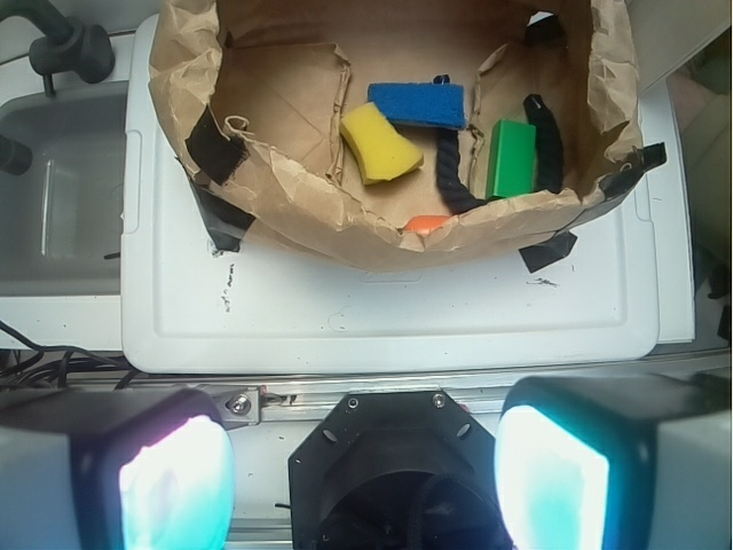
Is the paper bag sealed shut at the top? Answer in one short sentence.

No, the paper bag is open.

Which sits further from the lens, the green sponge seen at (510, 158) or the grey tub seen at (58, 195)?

The grey tub.

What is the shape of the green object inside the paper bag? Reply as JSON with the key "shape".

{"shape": "rectangular block"}

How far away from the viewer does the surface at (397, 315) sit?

281mm.

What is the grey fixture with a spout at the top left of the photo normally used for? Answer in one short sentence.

It is a tap, normally used for running water into a sink.

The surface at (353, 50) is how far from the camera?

292mm.

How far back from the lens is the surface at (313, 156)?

288mm.

